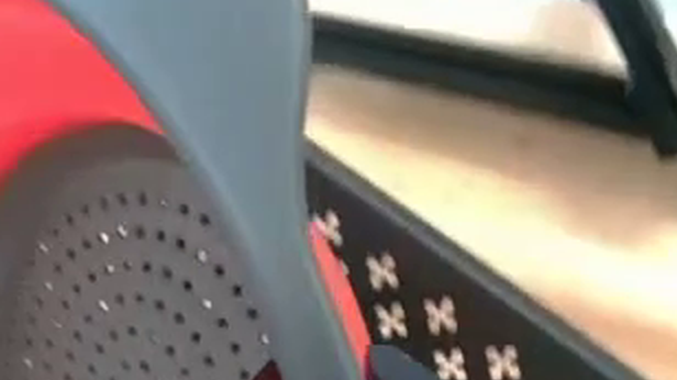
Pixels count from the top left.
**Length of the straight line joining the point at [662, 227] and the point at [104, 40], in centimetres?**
24 cm

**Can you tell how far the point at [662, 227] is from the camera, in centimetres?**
27 cm

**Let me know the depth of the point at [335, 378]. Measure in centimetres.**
7 cm

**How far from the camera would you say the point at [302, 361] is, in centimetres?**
7 cm

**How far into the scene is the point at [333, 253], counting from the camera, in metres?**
0.17 m

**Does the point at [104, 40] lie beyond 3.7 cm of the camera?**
Yep

